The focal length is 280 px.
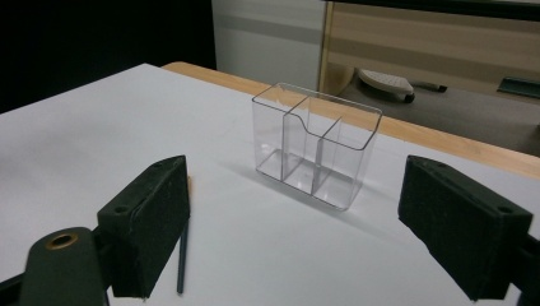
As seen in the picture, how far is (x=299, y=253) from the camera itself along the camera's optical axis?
0.264m

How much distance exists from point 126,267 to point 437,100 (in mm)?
2117

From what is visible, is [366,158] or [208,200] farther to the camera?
[208,200]

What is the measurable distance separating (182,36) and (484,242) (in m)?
1.720

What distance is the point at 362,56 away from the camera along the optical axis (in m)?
1.410

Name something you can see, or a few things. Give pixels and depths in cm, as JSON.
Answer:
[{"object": "pencil", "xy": [181, 255], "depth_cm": 25.9}, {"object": "organizer", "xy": [317, 143], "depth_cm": 27.6}]

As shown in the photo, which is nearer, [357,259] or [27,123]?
[357,259]

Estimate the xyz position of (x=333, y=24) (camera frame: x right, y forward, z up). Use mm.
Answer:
(323, 1404, 651)

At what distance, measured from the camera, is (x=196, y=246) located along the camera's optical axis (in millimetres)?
269

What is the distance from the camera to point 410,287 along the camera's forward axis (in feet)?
0.775

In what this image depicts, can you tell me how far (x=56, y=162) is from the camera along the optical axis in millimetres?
372

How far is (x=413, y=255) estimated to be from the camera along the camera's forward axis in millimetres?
261

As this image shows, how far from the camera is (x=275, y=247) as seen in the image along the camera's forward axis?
10.56 inches

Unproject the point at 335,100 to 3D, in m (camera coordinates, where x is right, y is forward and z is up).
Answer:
(0.073, 0.307, 0.058)

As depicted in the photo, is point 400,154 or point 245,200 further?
point 400,154

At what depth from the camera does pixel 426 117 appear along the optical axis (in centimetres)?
163.8

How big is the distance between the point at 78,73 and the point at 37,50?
16.1cm

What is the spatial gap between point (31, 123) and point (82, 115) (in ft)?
0.244
